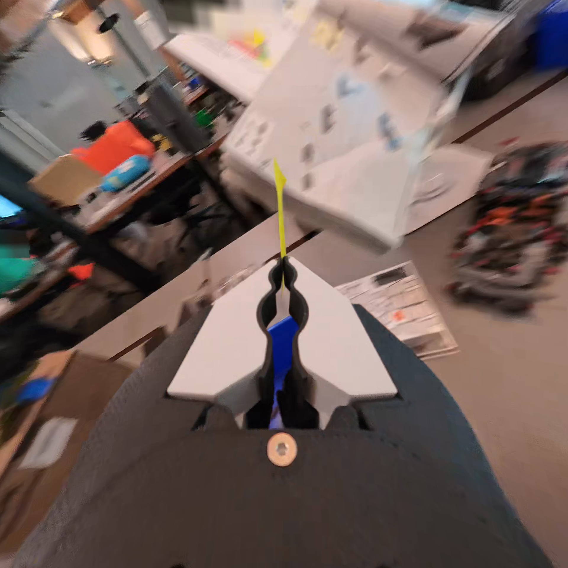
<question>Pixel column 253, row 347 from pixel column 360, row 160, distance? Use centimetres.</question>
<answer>The 3D distance between pixel column 253, row 347 and pixel column 360, row 160 comes to 25.0 centimetres.</answer>
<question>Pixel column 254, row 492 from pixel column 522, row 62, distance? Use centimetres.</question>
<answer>The 3D distance between pixel column 254, row 492 and pixel column 522, row 62 comes to 87.1 centimetres.</answer>
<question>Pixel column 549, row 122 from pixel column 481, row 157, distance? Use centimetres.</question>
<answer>The 3D distance between pixel column 549, row 122 and pixel column 481, row 157 comes to 12.0 centimetres.</answer>
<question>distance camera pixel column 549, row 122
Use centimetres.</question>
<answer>From the lens, pixel column 549, row 122 is about 43.1 centimetres away.</answer>
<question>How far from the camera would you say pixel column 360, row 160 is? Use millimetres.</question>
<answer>Looking through the camera, pixel column 360, row 160 is about 254 millimetres away.</answer>
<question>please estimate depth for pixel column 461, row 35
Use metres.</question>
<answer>Pixel column 461, row 35 lies at roughly 0.263 metres from the camera.</answer>
